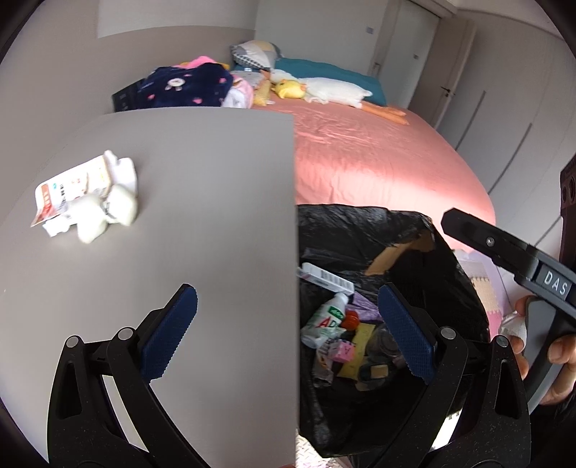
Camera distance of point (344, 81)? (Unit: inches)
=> Somewhere near 57.3 in.
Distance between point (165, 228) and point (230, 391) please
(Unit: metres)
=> ~0.156 m
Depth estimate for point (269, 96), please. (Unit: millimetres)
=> Approximately 1261 mm.
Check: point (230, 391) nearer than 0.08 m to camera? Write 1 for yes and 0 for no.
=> 0
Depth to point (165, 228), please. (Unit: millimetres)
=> Roughly 193 mm from the viewpoint.
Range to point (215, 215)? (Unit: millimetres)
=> Roughly 214 mm.
